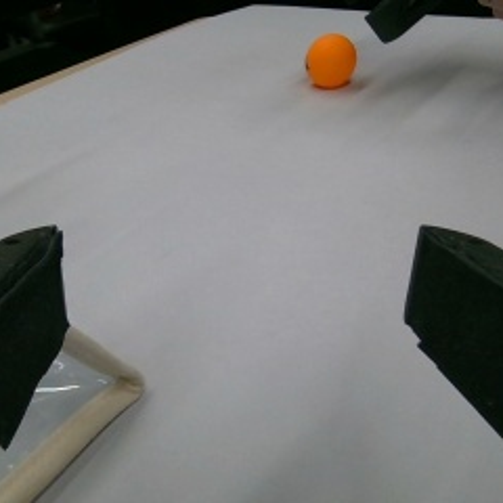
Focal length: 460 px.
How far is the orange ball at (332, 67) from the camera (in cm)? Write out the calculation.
Actual size: about 3.9 cm
Opposite edges: (332, 34), (332, 86)
Size in the image = 86 - 34 = 52 px
Distance from the camera = focal length * actual size / size in the image = 460 * 3.9 / 52 = 34.5 cm
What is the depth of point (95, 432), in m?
0.152
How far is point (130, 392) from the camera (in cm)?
16.3
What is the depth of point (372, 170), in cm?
27.3
